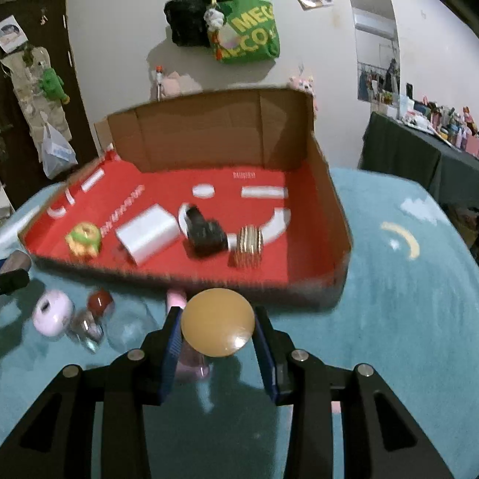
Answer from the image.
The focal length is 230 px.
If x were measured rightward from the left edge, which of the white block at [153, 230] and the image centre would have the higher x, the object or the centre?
the centre

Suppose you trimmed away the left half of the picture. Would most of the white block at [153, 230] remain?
no

